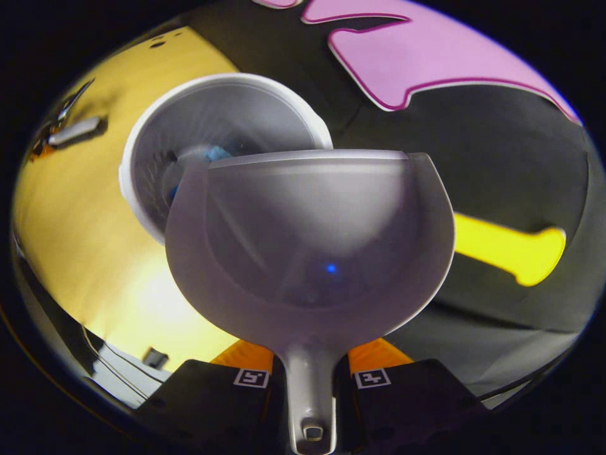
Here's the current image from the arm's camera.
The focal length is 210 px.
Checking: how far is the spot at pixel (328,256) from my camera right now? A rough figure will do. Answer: It's about 16 cm away.
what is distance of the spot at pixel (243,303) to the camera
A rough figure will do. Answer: It's 13 cm away.
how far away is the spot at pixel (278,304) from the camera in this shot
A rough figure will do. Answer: The camera is 14 cm from the spot at pixel (278,304).
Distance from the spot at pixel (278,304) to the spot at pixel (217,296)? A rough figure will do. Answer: About 5 cm.
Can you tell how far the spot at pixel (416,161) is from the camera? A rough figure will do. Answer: Estimated at 15 cm.
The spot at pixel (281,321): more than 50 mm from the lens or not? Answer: yes
